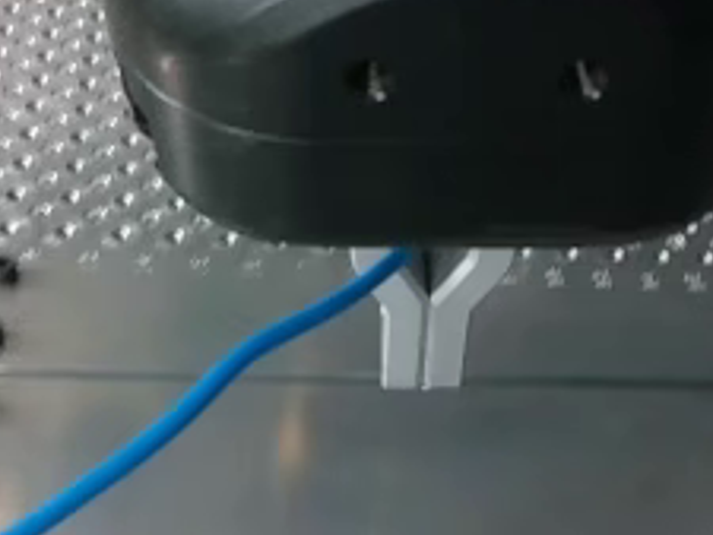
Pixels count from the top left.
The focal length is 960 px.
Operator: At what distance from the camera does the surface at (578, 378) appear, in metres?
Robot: 0.343 metres or so.
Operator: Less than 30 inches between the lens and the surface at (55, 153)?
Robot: Yes
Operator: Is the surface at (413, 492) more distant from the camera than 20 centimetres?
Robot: Yes
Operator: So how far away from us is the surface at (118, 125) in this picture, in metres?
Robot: Looks like 0.415 metres.
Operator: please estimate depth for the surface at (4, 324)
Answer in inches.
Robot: It's roughly 12.7 inches from the lens.
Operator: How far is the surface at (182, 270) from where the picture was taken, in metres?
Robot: It's about 0.354 metres away.
